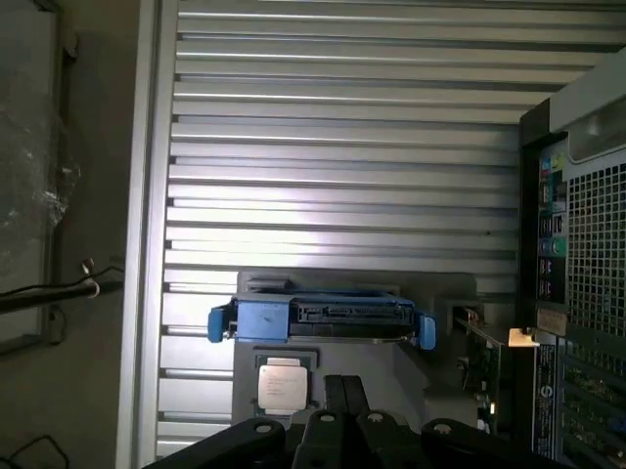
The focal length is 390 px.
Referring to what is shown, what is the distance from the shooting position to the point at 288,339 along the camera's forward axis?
0.645 feet

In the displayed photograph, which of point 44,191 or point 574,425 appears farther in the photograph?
point 44,191

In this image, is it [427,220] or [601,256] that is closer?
[601,256]

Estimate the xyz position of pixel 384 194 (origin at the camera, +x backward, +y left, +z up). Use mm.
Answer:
(-355, -67, 41)

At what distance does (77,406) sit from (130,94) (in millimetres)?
998

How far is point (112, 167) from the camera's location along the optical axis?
120.4 centimetres

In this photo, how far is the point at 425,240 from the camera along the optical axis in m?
0.353

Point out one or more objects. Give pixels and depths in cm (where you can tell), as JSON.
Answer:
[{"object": "chip", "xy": [282, 382], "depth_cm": 32.7}, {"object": "disk", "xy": [352, 314], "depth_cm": 19.9}, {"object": "grey stand", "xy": [256, 285]}, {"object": "PC case", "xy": [587, 243], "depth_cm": 27.3}, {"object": "table", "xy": [341, 146], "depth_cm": 35.8}]

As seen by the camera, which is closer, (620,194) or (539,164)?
(620,194)

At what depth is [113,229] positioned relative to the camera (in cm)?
119.3

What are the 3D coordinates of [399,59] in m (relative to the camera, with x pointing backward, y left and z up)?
(-0.361, -0.082, 0.170)

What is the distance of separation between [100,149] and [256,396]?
3.781 ft

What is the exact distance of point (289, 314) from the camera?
195 millimetres

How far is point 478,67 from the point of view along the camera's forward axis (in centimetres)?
35.9

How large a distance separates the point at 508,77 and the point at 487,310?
21.8 centimetres

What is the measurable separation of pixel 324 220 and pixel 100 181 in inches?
43.24

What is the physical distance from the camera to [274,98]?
36.3 cm

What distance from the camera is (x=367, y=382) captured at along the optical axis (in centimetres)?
33.8
